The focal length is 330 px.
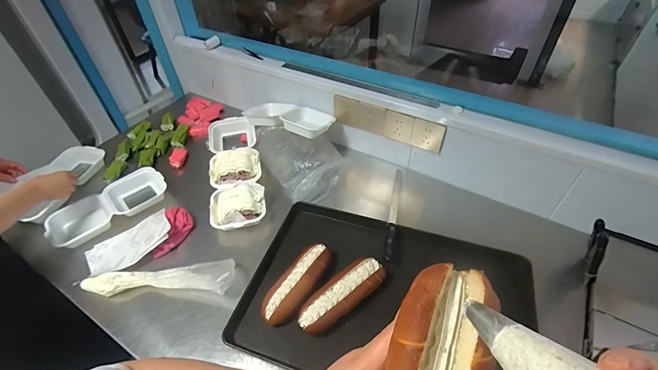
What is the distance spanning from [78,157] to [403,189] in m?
0.926

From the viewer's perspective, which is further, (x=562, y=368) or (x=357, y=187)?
(x=357, y=187)

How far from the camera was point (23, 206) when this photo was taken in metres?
0.599

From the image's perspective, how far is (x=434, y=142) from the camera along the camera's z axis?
0.898 m

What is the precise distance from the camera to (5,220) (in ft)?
1.919

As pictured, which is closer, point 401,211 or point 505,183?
point 505,183

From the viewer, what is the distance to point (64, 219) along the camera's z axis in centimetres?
81.8

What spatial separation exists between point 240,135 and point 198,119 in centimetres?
15.2

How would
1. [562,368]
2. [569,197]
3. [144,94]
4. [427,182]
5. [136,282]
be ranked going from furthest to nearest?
[144,94], [427,182], [569,197], [136,282], [562,368]

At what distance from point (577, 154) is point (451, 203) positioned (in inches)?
13.05

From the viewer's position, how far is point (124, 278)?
2.321 feet

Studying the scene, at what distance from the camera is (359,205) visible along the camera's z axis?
42.50 inches

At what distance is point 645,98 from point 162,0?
2.333 metres

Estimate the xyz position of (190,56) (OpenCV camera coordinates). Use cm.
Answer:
(-50.0, -46.3, 118.8)

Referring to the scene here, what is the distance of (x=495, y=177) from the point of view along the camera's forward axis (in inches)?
36.05

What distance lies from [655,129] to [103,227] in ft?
7.345

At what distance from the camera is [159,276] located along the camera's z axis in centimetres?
76.0

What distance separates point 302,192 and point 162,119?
55.9 cm

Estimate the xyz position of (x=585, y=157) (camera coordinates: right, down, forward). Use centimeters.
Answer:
(61.3, -6.6, 78.8)

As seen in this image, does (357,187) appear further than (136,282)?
Yes

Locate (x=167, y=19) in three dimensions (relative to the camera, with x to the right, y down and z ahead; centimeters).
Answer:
(-51.1, -52.5, 104.1)

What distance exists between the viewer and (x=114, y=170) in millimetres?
943

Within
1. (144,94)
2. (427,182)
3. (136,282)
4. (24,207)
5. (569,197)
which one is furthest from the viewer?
(144,94)
